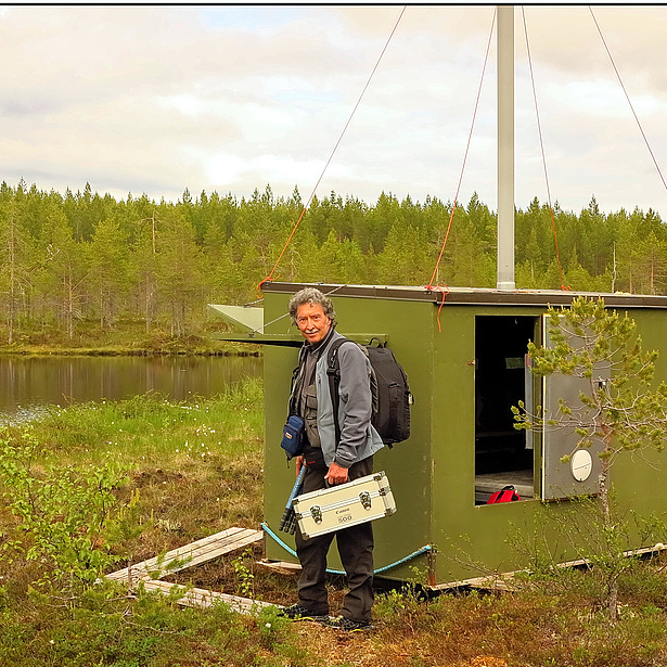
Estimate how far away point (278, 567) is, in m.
7.219
